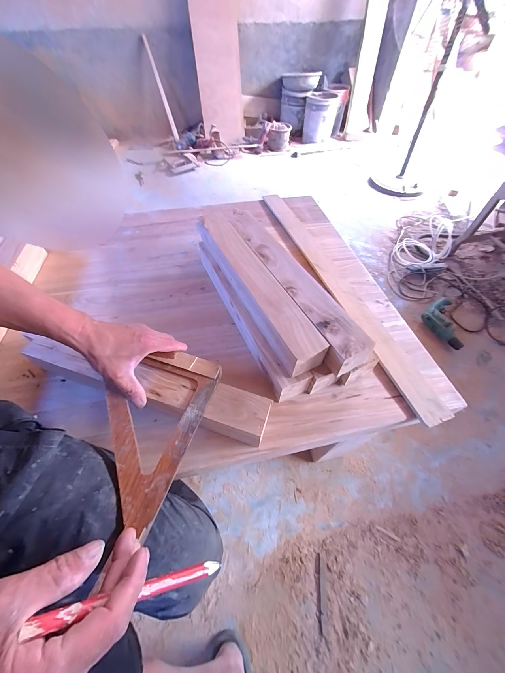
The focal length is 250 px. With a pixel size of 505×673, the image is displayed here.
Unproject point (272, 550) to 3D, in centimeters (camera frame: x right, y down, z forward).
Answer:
(5.8, 63.2, 74.4)

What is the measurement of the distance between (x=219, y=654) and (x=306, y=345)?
2.620 ft

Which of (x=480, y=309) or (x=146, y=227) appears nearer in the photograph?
(x=146, y=227)

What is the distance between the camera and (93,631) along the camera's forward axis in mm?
167

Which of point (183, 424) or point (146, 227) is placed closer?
point (183, 424)

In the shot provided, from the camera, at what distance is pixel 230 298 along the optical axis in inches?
20.62

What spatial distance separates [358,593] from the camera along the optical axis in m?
0.710

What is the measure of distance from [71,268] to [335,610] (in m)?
1.156

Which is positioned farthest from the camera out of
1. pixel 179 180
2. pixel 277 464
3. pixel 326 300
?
pixel 179 180

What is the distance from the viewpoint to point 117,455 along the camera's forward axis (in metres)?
0.327

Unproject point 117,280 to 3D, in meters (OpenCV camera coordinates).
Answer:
(-0.335, -0.139, 0.624)

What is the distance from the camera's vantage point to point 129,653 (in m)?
0.440

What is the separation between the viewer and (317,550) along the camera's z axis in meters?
0.767

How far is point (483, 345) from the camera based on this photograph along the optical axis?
1.129 meters

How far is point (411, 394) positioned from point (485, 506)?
77.5 centimetres

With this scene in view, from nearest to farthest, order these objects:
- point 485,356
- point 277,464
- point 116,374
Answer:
point 116,374
point 277,464
point 485,356

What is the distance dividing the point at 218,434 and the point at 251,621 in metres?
0.669

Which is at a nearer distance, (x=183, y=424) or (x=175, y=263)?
(x=183, y=424)

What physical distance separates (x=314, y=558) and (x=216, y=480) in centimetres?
36.9

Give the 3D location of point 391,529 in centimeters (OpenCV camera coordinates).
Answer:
(44.0, 60.9, 79.5)

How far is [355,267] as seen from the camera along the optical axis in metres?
0.673

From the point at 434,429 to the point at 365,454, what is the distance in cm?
27.6

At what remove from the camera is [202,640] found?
0.655 metres
